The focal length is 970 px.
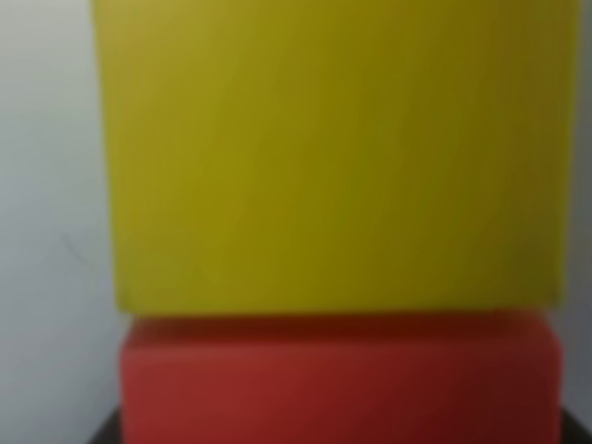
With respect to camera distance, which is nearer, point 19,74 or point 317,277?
point 317,277

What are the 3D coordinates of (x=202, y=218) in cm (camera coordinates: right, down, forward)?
(-0.9, 0.0, 9.1)

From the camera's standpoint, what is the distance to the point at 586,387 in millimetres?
125

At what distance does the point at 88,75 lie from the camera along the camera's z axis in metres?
0.11

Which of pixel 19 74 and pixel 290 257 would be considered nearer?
pixel 290 257

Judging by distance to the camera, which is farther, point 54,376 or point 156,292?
point 54,376

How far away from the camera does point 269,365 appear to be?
9.5 cm

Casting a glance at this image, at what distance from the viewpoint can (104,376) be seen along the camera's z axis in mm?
122

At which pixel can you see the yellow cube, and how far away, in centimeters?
(339, 72), 8.7 centimeters

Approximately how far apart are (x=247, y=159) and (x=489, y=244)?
2.4 centimetres

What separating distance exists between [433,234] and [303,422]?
0.075 ft

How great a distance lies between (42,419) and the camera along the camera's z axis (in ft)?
0.40

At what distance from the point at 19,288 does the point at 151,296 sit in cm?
3.2

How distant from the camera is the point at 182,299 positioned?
93 mm

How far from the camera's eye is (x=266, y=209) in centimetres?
9.1

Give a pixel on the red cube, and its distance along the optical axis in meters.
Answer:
[339,440], 0.097 meters

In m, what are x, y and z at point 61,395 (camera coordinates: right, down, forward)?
(-0.029, 0.022, 0.122)

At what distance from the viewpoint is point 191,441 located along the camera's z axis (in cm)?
9.7

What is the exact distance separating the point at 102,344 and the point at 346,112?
0.05 m
